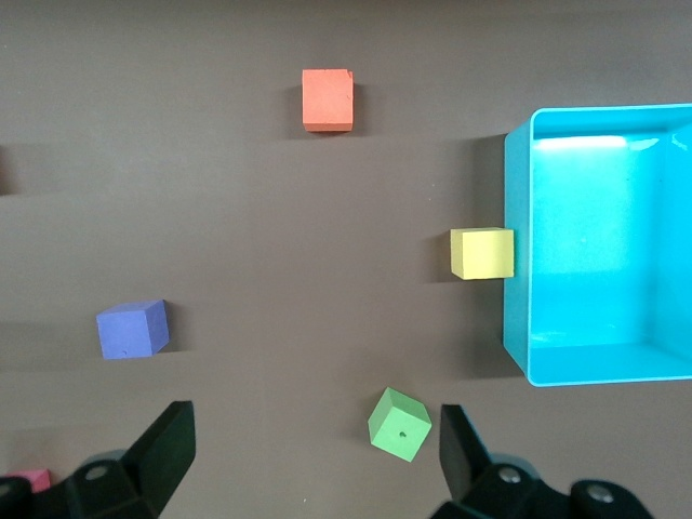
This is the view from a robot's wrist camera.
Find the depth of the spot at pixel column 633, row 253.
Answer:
The camera is 22.8 inches from the spot at pixel column 633, row 253.
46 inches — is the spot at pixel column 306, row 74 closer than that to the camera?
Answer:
yes
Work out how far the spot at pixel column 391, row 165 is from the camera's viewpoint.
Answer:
Roughly 22.0 inches.
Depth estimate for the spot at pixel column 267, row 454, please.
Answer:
The camera is 24.0 inches from the spot at pixel column 267, row 454.
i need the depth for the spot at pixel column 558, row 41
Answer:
That's 21.4 inches.
